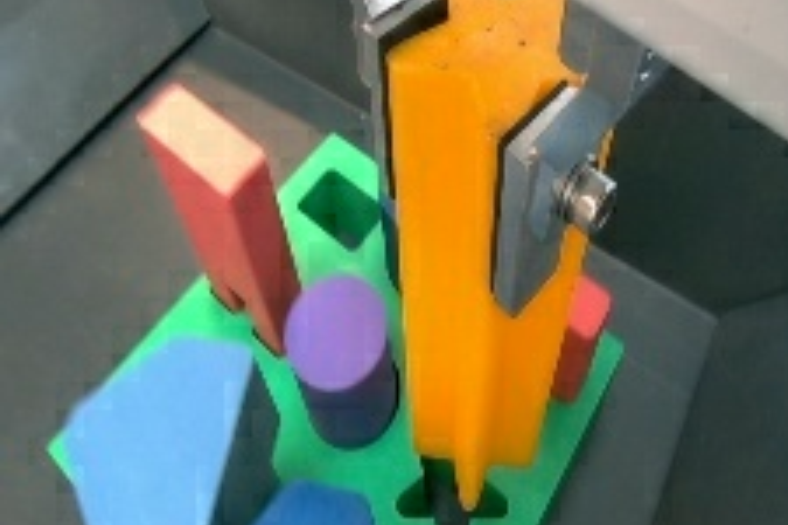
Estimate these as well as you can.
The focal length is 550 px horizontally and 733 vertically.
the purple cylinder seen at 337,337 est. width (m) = 0.045
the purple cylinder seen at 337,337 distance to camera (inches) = 10.2
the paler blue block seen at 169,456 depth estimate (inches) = 7.1
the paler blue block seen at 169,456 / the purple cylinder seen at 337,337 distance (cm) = 9.3
